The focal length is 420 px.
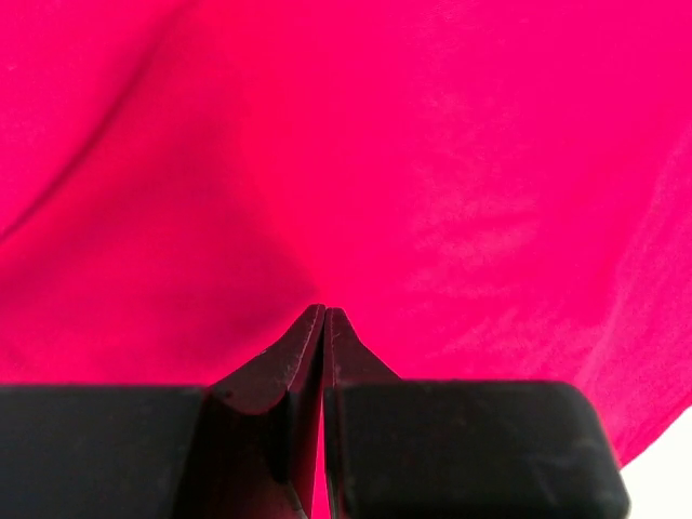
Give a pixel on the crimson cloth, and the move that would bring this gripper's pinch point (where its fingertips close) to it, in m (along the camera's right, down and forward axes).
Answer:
(433, 162), offset (0.040, -0.056, 0.010)

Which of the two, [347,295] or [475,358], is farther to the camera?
[475,358]

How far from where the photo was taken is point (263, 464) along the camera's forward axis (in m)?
0.053

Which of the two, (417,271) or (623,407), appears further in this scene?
(623,407)

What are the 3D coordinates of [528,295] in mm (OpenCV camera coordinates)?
(89, 14, 201)

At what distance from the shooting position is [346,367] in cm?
9.0

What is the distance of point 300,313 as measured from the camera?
15.8cm

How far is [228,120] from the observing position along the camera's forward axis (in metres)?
0.125

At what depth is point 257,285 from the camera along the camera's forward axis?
0.146 metres

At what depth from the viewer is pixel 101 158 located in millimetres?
119

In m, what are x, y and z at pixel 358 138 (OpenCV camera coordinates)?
(0.006, -0.043, 0.143)

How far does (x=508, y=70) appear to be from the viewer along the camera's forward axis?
0.158 meters

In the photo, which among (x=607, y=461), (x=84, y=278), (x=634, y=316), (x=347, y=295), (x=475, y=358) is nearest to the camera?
(x=607, y=461)

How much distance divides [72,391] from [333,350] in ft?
0.228

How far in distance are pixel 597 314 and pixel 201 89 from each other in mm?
220

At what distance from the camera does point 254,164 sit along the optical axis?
132mm

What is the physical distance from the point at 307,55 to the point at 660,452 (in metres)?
0.376

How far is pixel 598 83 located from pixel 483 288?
99 millimetres
